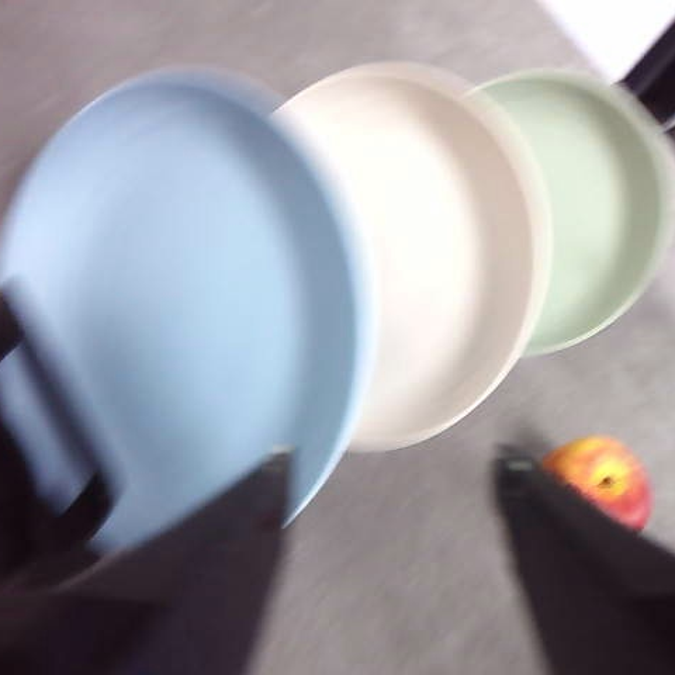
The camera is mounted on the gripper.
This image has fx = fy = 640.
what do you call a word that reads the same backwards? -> A palindrome
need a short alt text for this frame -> Three overlapping pastel plates and an apple on a grey surface, seen between dark gripper fingers.
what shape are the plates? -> Round, with raised rims
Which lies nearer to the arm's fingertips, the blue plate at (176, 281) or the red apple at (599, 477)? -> blue plate
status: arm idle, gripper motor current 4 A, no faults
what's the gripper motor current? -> 4 A
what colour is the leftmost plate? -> The leftmost plate is light blue.
